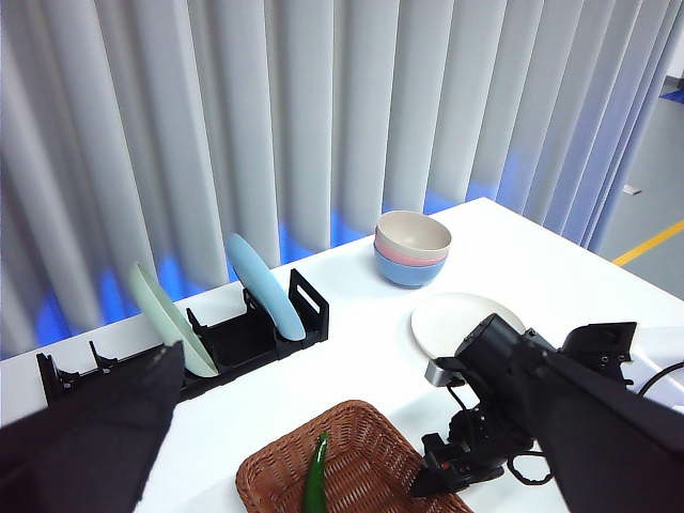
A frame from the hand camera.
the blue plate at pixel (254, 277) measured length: 0.194m
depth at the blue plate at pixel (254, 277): 0.706m
